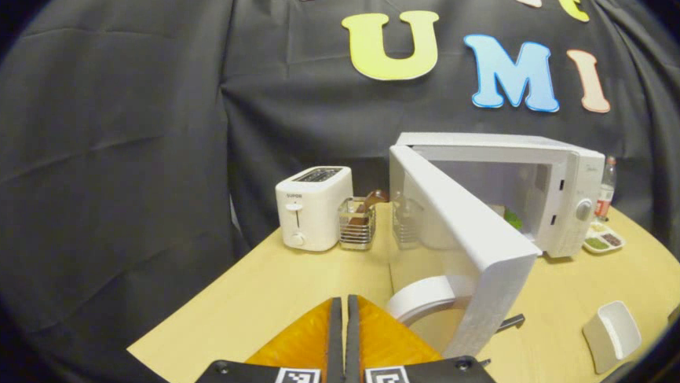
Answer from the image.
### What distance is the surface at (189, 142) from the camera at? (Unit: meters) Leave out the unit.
0.713

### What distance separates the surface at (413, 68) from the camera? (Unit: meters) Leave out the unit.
0.721

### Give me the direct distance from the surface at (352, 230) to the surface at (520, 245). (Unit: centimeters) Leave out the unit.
49.4

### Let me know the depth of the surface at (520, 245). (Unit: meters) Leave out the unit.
0.097

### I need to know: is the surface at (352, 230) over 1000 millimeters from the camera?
No.

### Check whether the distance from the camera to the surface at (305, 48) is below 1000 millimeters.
Yes.

